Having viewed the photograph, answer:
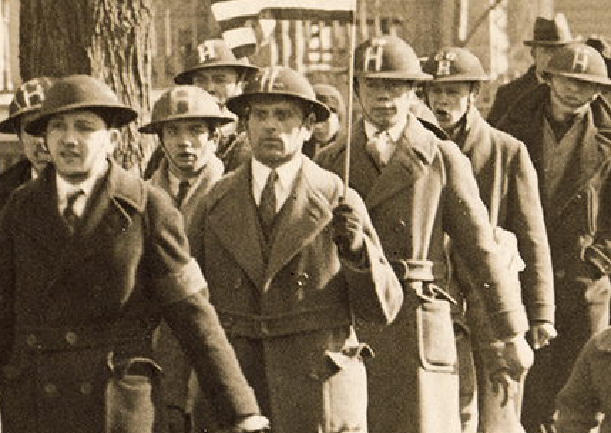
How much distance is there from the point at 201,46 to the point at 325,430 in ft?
21.3

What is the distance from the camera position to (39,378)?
11.3 m

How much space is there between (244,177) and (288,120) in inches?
13.2

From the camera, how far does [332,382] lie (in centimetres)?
1248

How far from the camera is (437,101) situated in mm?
16103

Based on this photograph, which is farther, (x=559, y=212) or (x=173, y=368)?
(x=559, y=212)

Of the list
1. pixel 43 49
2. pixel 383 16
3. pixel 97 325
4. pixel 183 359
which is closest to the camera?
pixel 97 325

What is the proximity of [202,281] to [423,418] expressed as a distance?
231 centimetres

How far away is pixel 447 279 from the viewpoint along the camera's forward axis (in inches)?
574

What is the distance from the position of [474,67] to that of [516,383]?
142 centimetres

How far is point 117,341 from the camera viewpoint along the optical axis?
11.3m

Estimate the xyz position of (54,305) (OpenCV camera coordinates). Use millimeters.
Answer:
(-762, 271, 11233)

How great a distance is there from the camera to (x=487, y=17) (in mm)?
41661

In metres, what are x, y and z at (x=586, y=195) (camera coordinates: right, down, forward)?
(1.35, -0.10, 17.76)

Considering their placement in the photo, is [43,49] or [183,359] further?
[43,49]

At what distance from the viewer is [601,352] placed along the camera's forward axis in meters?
12.9

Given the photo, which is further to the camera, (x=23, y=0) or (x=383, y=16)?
(x=383, y=16)

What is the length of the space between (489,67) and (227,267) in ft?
98.1

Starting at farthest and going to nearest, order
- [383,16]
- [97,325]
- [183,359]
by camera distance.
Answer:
1. [383,16]
2. [183,359]
3. [97,325]

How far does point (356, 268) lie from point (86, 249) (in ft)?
4.34

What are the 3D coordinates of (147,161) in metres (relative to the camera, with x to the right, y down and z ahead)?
(-0.77, -0.27, 18.00)

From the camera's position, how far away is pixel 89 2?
17449mm

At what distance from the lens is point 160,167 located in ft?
53.0
